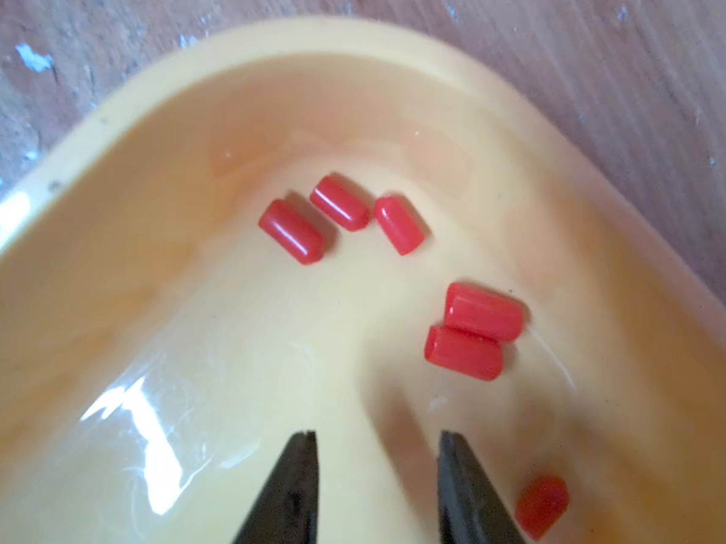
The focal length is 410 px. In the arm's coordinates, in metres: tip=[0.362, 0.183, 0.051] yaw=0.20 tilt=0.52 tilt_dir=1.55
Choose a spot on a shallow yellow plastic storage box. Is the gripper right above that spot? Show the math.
Shallow yellow plastic storage box: pixel (57, 422)
Spot straight below the gripper: (378, 409)
Gap right in the picture: about -0.095 m
Gap up in the picture: about -0.001 m
Picture right, in the arm's axes = (cos(yaw), sin(yaw)) = (cos(0.20), sin(0.20)) = (0.980, 0.199)
Picture up, in the arm's axes = (-sin(yaw), cos(yaw)) = (-0.199, 0.980)
Move = gap right * picture right + gap up * picture up = -0.095 * (0.980, 0.199) + (-0.001) * (-0.199, 0.980) = (-0.093, -0.020) m
Target = tip + move = (0.362, 0.183) + (-0.093, -0.020) = (0.269, 0.163) m
Distance to move = sqrt((-0.093)^2 + (-0.020)^2) = 0.095 m
Lined up (within 0.02 m)? 0.095 >= 0.02, so no
